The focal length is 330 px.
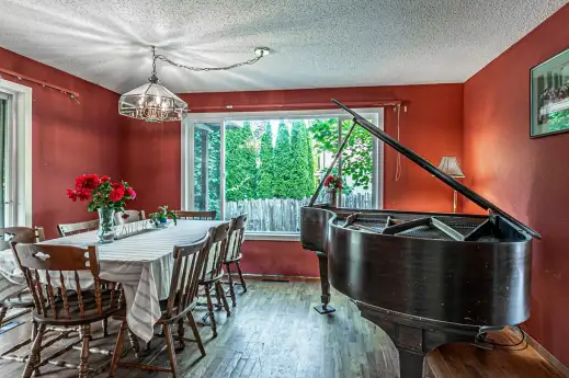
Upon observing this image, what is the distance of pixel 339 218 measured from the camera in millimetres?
2893

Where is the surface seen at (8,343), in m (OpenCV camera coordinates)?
(-2.07, 1.16, 2.57)

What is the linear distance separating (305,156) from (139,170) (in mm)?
2280

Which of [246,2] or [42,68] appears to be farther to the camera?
[42,68]

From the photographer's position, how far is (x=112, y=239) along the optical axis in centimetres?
251

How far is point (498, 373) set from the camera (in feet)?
7.01

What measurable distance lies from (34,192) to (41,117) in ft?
2.42

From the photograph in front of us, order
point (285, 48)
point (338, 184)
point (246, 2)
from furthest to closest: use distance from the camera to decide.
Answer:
point (338, 184) → point (285, 48) → point (246, 2)

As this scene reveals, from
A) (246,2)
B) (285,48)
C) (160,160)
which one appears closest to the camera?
(246,2)

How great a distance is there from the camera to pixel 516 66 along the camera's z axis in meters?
2.73

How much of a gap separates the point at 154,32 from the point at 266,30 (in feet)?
2.93

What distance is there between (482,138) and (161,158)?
3.90 meters

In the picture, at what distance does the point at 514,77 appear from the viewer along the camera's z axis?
2.76m

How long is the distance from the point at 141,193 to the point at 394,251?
4.02m

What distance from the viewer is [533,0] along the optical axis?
6.88 feet

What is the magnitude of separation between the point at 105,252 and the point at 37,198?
1.81 metres

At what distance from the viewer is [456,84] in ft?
12.7

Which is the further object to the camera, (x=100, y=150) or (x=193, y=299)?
(x=100, y=150)

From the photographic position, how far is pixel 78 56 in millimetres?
3222

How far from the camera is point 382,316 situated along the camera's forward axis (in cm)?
144

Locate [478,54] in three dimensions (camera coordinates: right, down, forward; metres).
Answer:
(1.81, -1.26, 3.04)

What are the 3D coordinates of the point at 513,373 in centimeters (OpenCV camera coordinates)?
(150, 120, 214)

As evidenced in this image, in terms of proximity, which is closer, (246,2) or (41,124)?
(246,2)
